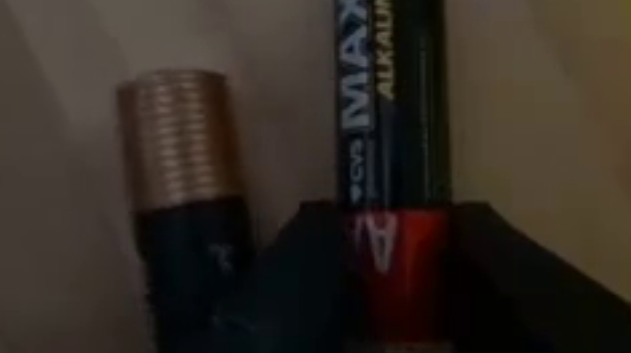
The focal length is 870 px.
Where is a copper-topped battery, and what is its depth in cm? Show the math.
Pixel: (172, 102)
Endpoints: (169, 72), (187, 201)
Span in the image = sqrt((187 - 169)**2 + (201 - 72)**2) = 130 px
True span ~ 1.6 cm
Distance = focal length * true span / span in the image = 870 * 1.6 / 130 = 10.7 cm
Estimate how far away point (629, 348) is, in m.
0.07
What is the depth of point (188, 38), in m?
0.12
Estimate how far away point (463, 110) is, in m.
0.12
